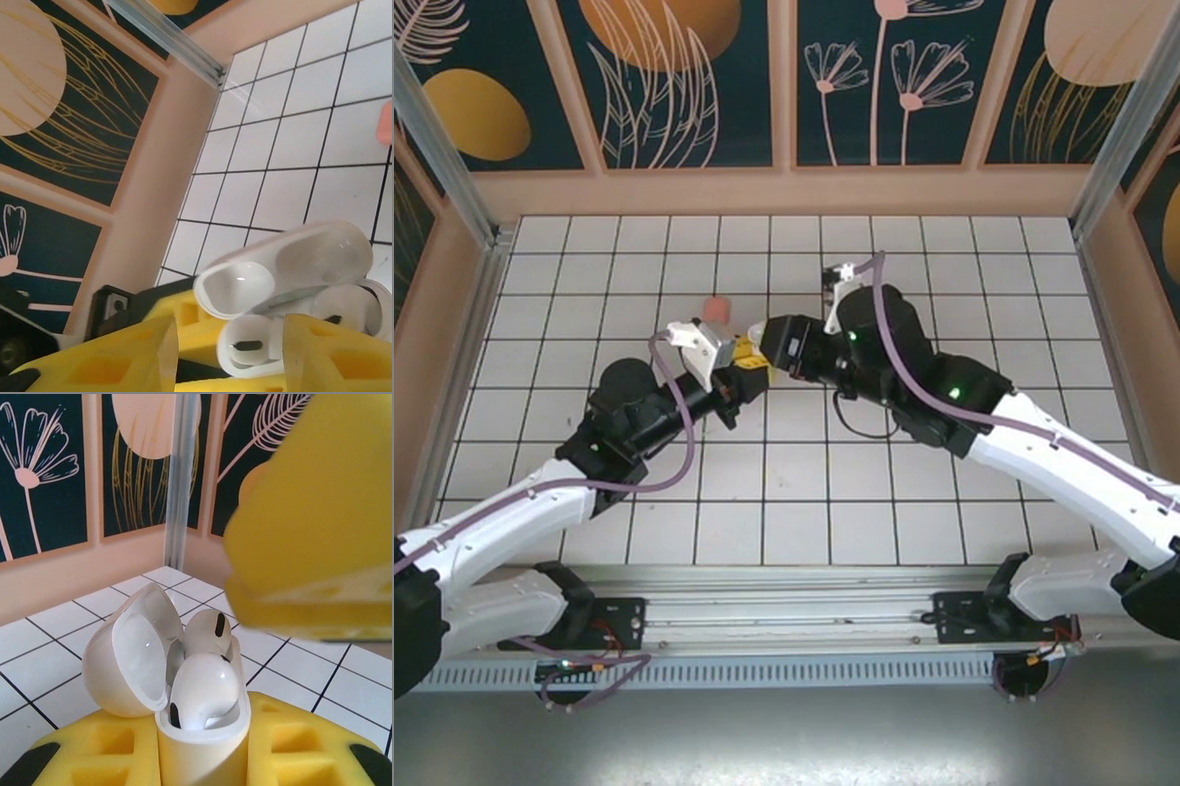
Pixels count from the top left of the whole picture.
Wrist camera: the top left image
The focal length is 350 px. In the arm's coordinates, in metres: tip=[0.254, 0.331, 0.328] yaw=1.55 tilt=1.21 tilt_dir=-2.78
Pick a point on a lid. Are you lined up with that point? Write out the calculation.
Lid: pixel (293, 259)
Where the gripper would land if lowered vertically: (267, 342)
Gap right in the image ≈ 0.013 m
Gap up in the image ≈ 0.022 m
Image right, in the arm's axes = (cos(yaw), sin(yaw)) = (cos(1.55), sin(1.55)) = (0.021, 1.000)
Image up, in the arm's axes = (-sin(yaw), cos(yaw)) = (-1.000, 0.021)
Move = gap right · image right + gap up · image up = 0.013 · (0.021, 1.000) + 0.022 · (-1.000, 0.021) = (-0.022, 0.013) m
Target = tip + move = (0.254, 0.331) + (-0.022, 0.013) = (0.232, 0.344) m
Length of the move = √((-0.022)² + 0.013²) = 0.026 m
Lined up (within 0.02 m)? 0.026 ≥ 0.02, so no
